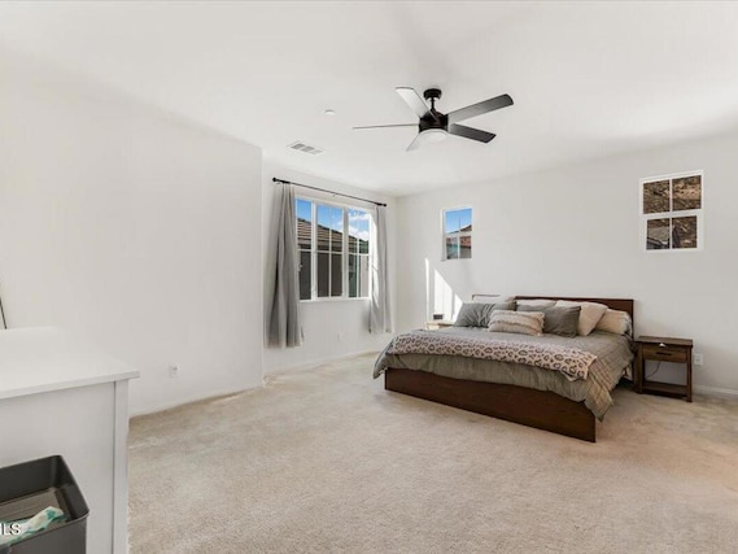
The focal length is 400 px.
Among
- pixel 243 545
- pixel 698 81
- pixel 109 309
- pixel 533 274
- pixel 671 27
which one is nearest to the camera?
pixel 243 545

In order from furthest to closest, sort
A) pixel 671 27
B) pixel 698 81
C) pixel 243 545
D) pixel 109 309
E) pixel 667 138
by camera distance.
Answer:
pixel 667 138
pixel 109 309
pixel 698 81
pixel 671 27
pixel 243 545

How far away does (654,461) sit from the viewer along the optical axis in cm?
246

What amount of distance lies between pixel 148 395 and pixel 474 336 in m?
2.93

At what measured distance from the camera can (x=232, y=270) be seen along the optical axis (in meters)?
4.07

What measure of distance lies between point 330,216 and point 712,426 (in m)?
4.56

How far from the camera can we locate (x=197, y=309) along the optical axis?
3.81 m

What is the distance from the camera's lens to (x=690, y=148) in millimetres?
4007

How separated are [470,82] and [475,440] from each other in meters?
2.54

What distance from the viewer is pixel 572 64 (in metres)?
2.54

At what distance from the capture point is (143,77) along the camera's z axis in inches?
110

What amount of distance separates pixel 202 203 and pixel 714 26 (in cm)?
395

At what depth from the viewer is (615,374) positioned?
3.32m

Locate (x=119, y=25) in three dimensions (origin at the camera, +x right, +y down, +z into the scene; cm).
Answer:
(-138, -140, 223)

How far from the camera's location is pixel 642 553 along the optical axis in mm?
1646

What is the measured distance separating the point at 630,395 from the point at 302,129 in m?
4.09

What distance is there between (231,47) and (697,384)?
199 inches

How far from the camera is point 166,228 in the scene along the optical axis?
142 inches

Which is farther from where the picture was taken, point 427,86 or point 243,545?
point 427,86

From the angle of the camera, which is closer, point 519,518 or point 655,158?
point 519,518

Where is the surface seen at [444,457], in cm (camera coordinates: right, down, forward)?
(49, 116, 255)

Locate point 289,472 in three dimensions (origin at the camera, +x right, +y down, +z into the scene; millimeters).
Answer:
(-470, 1168, 2376)
